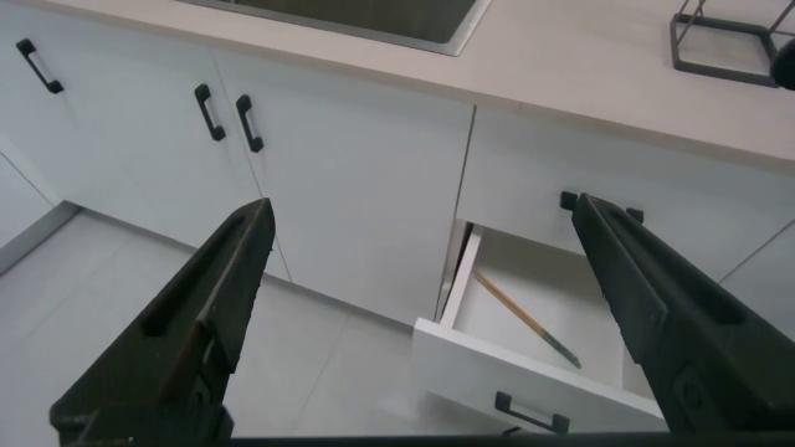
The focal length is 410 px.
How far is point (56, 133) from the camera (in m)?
0.896
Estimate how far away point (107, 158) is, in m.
0.893
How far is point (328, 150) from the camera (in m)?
0.625
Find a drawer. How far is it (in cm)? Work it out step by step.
Pixel: (716, 205)
Edge pixels: (465, 165), (773, 235)
Span in pixels = √((773 - 465)² + (235 - 165)²) = 316 px
Real span ≈ 36.7 cm
Depth = focal length × real span / span in pixels = 410 × 36.7 / 316 = 47.6 cm
